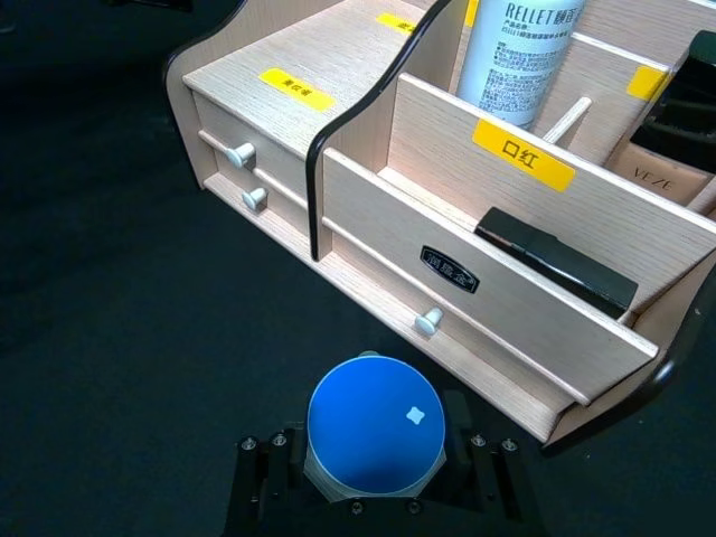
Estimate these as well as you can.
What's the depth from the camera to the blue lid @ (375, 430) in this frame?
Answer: 16.8 centimetres
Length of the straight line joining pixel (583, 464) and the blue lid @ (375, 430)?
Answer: 12.2 centimetres
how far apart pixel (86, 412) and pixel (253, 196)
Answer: 15.0 centimetres
